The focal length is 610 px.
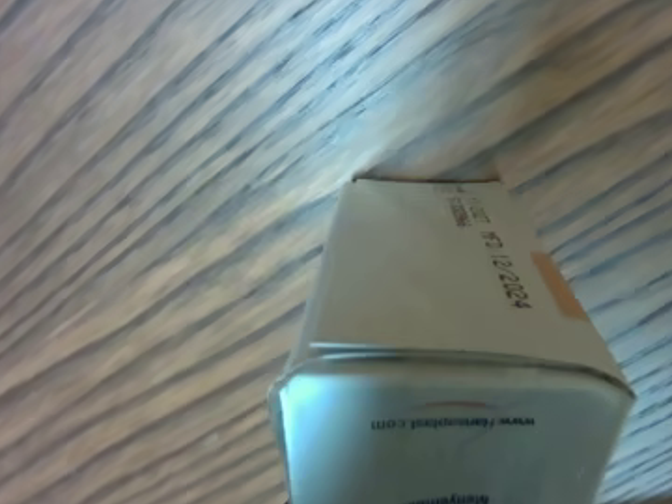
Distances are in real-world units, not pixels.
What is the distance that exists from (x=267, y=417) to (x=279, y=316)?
2.9cm

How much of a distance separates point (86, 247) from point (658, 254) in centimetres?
13.0

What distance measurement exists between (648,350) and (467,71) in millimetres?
75

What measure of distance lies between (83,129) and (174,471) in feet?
0.299

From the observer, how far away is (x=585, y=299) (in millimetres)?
129

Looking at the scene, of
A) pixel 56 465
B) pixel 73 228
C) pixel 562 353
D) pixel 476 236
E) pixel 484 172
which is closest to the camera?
pixel 562 353

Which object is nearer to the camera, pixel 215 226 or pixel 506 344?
pixel 506 344

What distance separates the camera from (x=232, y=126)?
134 millimetres

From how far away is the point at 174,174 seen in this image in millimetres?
141

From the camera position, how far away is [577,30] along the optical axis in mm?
113

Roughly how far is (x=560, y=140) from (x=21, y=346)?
0.141 metres

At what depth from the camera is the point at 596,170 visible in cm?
12.0

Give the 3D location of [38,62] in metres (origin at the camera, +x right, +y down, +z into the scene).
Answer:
(-0.062, -0.040, 0.139)

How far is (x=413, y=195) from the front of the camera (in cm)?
12.0

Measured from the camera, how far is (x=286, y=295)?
145 mm

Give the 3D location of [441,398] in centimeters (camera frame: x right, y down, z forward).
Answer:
(1.1, 1.5, 6.1)

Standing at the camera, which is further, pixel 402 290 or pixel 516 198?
pixel 516 198

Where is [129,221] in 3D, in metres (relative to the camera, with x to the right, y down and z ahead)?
(-0.046, -0.007, 0.147)

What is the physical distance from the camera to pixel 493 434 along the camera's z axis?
0.062 m

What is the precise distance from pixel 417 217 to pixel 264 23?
0.052 m

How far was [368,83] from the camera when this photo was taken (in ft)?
0.409

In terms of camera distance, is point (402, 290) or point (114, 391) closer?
point (402, 290)

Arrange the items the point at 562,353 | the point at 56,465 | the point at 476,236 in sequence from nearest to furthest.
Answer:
the point at 562,353
the point at 476,236
the point at 56,465
